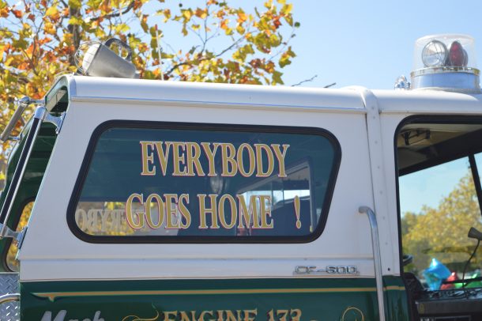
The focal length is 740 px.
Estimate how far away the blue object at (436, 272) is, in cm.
649.6
